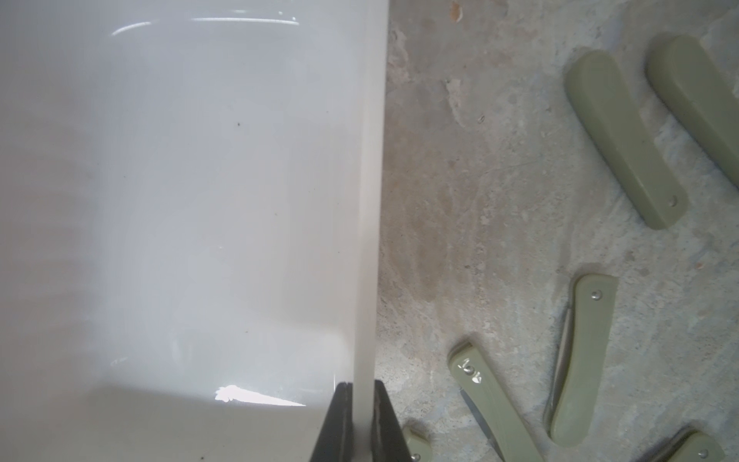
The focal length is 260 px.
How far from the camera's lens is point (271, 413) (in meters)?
0.149

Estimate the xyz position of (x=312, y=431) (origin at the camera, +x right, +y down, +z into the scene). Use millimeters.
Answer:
(-25, 96, 142)

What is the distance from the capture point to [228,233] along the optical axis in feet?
0.459

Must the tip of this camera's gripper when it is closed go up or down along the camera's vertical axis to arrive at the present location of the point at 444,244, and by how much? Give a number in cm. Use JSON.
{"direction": "up", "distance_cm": 5.0}

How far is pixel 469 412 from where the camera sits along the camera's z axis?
164 millimetres

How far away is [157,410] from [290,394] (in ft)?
0.262

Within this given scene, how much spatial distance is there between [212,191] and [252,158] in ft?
0.089

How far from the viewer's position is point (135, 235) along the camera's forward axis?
142mm

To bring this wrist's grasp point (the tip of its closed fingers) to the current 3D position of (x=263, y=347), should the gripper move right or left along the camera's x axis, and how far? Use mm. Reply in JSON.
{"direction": "left", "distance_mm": 55}

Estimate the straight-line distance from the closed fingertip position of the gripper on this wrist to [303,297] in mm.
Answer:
61

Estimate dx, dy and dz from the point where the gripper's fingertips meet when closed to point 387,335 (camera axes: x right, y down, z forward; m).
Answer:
(0.016, 0.002, 0.063)

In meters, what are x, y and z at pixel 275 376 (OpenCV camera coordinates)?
(-0.048, 0.071, 0.147)

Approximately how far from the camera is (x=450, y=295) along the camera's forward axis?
0.157m

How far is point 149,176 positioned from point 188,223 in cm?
3.1

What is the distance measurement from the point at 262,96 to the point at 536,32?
0.153 meters

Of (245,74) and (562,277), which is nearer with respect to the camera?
(245,74)

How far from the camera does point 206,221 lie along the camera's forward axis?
0.140 meters

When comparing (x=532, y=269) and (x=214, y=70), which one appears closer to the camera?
(x=214, y=70)

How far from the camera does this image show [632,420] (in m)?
0.168

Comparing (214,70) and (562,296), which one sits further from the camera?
(562,296)

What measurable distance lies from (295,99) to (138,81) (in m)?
0.082

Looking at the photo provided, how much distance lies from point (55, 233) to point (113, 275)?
3.2 cm

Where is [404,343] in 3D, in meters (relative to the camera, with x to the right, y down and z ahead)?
(0.028, 0.058, 0.159)

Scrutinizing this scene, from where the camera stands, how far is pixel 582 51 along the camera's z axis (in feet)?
0.475

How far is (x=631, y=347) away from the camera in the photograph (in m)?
0.163
